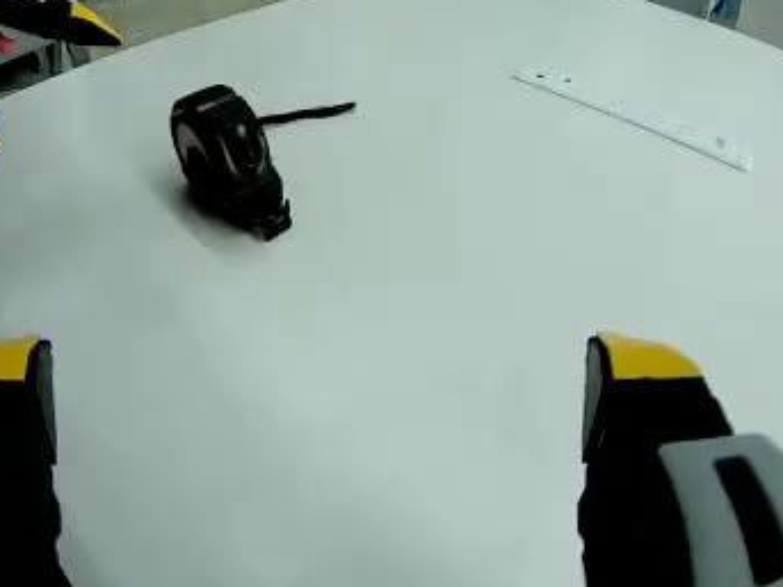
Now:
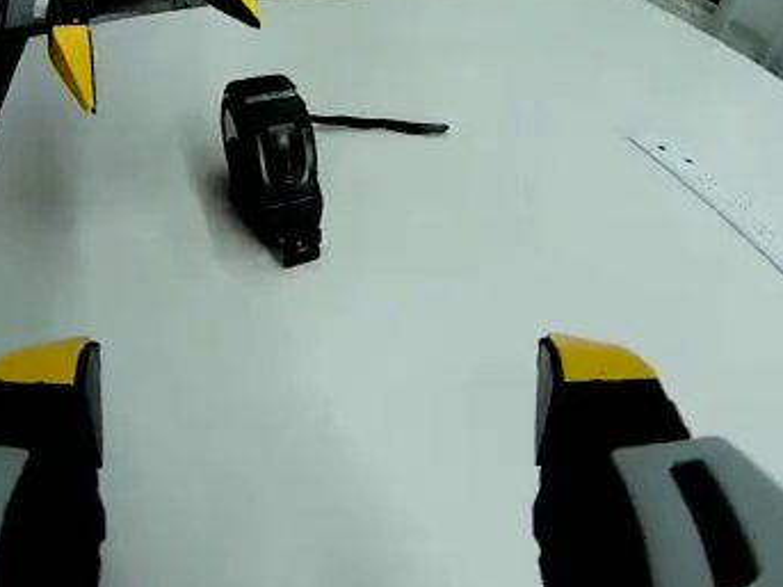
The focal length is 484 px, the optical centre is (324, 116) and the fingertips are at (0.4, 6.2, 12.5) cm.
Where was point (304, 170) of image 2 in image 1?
[261, 155]
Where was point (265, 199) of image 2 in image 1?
[234, 188]
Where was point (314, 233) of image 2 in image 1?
[282, 206]
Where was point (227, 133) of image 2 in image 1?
[182, 144]
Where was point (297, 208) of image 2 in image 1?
[263, 189]
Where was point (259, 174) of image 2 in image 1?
[225, 166]
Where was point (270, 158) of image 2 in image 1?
[233, 149]
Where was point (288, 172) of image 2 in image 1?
[251, 158]
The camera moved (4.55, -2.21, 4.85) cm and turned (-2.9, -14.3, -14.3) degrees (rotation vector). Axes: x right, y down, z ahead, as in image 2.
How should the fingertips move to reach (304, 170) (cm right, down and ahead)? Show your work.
Same point in image 1: (261, 155)
Lens distortion: small
Without the rotation = (261, 155) rotated by (2.9, 14.3, 14.3) degrees = (377, 129)
Parallax in x = 377 − 304 = 73 px
Pixels from centre = 377 − 324 = 53 px
Depth = (focal length × move right − pixels from centre × move ahead) / parallax = (484 × 4.55 − 53 × 4.85) / 73 = (2202.2 − 257.05) / 73 = 1945.15 / 73 = 26.6 cm
Right of the camera = (x − centre x) × depth / focal length = (304 − 324) × 26.6 / 484 = -1.1 cm
Down from the camera = (y − centre y) × depth / focal length = (170 − 116) × 26.6 / 484 = 3.0 cm
Offset = (right, down, depth) − fingertips = (-1.1, 3.0, 26.6) − (0.4, 6.2, 12.5) = (-1.5, -3.2, 14.1) cm
If I closed now, would that point be between the fingertips? no
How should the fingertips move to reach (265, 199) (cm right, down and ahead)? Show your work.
Same point in image 1: (234, 188)
Lens distortion: small
Without the rotation = (234, 188) rotated by (2.9, 14.3, 14.3) degrees = (343, 153)
Parallax in x = 343 − 265 = 78 px
Pixels from centre = 343 − 324 = 19 px
Depth = (focal length × move right − pixels from centre × move ahead) / parallax = (484 × 4.55 − 19 × 4.85) / 78 = (2202.2 − 92.15) / 78 = 2110.05 / 78 = 27.1 cm
Right of the camera = (x − centre x) × depth / focal length = (265 − 324) × 27.1 / 484 = -3.3 cm
Down from the camera = (y − centre y) × depth / focal length = (199 − 116) × 27.1 / 484 = 4.6 cm
Offset = (right, down, depth) − fingertips = (-3.3, 4.6, 27.1) − (0.4, 6.2, 12.5) = (-3.7, -1.6, 14.6) cm
If I closed now, would that point be between the fingertips? no
